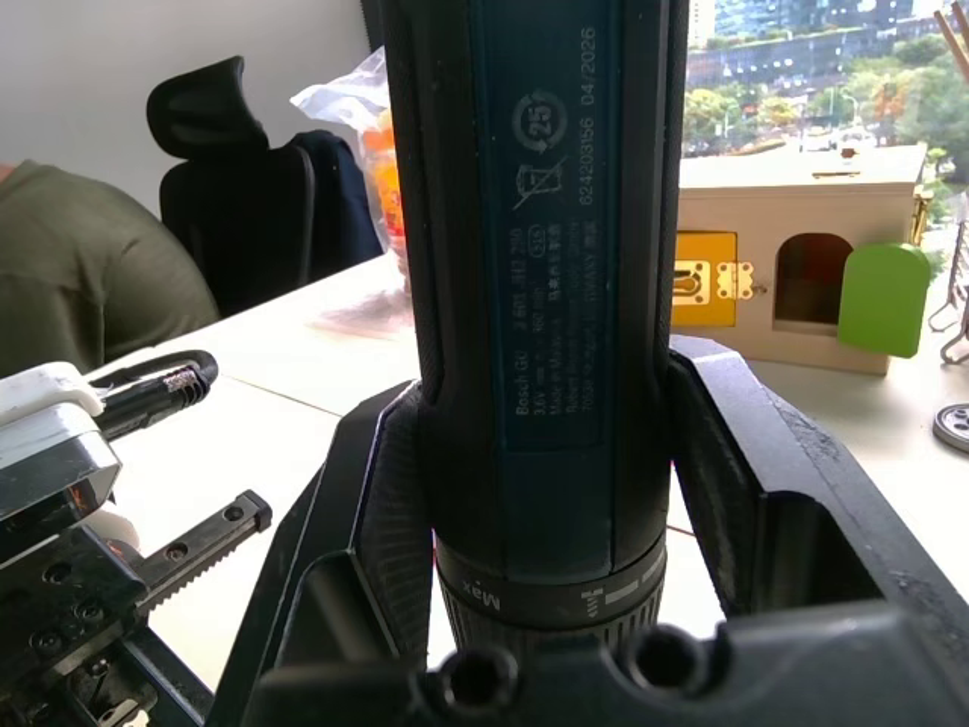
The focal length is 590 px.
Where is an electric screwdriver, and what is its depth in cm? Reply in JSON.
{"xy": [539, 106], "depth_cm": 6.2}
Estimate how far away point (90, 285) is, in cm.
71.4
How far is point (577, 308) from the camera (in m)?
0.069
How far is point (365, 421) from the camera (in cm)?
7.8
